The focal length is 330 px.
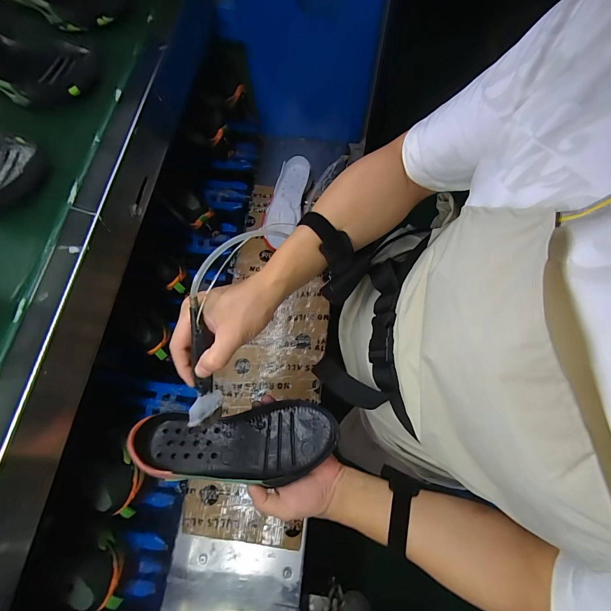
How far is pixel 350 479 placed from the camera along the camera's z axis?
1.373 feet

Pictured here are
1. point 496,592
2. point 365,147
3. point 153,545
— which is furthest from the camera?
point 365,147

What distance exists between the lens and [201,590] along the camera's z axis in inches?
21.95

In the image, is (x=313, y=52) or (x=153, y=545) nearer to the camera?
(x=153, y=545)

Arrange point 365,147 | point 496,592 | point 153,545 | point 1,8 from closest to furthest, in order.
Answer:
point 496,592, point 1,8, point 153,545, point 365,147

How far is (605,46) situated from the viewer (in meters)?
0.167

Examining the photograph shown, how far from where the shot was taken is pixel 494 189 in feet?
0.750

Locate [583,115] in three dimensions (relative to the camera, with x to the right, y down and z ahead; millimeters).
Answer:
(152, -104, 176)

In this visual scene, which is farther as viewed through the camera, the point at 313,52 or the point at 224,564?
the point at 313,52

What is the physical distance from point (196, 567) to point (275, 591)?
0.462 feet

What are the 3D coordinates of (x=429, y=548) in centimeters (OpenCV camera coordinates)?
(13.4, 26.3, 35.5)

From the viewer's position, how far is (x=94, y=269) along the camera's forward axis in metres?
0.694

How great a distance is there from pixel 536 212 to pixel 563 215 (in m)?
0.016

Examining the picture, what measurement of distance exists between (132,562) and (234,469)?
0.363m

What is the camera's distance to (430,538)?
35.9cm

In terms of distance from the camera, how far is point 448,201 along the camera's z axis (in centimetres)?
41.0

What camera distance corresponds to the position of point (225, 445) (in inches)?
17.23

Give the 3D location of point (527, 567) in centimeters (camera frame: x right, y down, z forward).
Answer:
(20.7, 24.4, 30.6)

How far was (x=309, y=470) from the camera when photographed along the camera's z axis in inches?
16.43

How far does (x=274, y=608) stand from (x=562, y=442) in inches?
23.49

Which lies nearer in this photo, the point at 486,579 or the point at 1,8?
the point at 486,579

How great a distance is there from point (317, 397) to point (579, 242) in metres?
0.548

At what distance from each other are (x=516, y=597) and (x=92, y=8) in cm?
88.1
